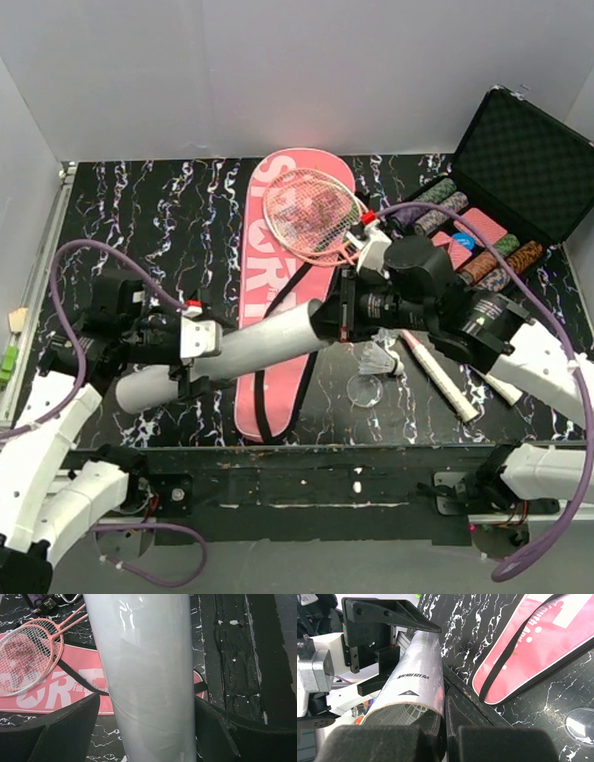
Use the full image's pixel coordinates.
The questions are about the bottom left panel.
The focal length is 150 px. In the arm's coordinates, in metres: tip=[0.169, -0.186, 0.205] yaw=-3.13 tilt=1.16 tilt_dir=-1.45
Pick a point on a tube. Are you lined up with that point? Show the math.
Tube: at (150, 674)
Going straight down, the gripper lands at: (143, 697)
Offset right in the picture ≈ 0.019 m
Offset up in the picture ≈ 0.006 m
Picture right, in the arm's axes = (cos(yaw), sin(yaw)) = (cos(-3.13), sin(-3.13)) = (-1.000, -0.012)
Picture up, in the arm's axes = (-sin(yaw), cos(yaw)) = (0.012, -1.000)
Move = offset right * picture right + offset up * picture up = 0.019 * (-1.000, -0.012) + 0.006 * (0.012, -1.000) = (-0.019, -0.006) m
Goal = tip + move = (0.169, -0.186) + (-0.019, -0.006) = (0.150, -0.192) m
Length of the move = sqrt((-0.019)^2 + (-0.006)^2) = 0.01992 m
Lined up (within 0.02 m)? 0.01992 < 0.02, so yes
